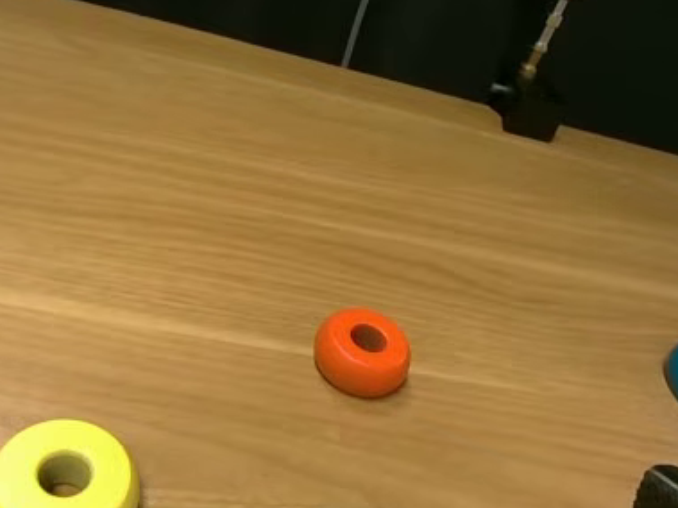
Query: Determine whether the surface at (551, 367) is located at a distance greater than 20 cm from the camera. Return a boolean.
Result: True
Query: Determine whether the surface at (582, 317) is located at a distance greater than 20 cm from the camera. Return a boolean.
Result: True
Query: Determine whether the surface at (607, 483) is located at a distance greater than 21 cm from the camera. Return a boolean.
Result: True
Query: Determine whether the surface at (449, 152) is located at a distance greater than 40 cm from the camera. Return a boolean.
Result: True
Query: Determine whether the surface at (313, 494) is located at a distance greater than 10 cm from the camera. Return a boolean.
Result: True
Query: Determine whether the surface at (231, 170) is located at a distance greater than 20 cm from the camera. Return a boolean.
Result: True
